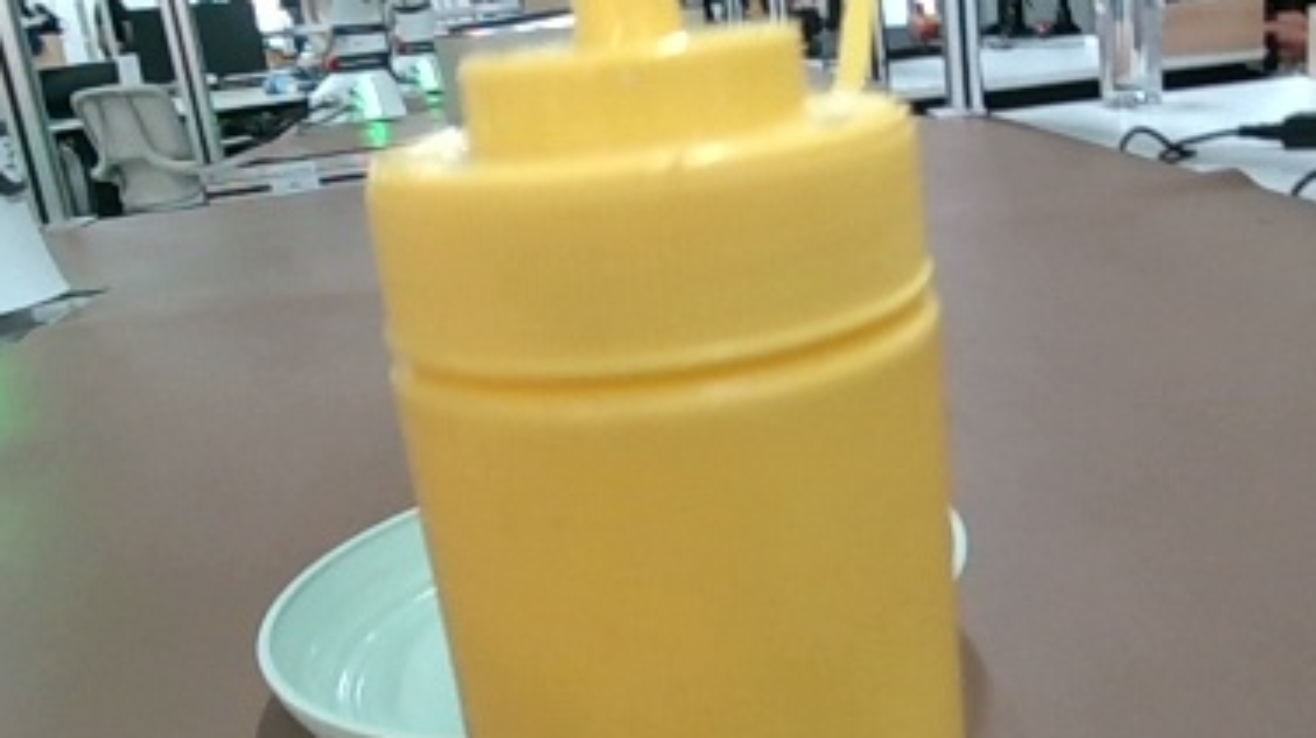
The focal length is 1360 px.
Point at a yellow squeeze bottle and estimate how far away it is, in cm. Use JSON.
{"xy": [666, 323], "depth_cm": 12.6}
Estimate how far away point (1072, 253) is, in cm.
85.7
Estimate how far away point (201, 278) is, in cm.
113.4
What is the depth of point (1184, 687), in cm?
33.8
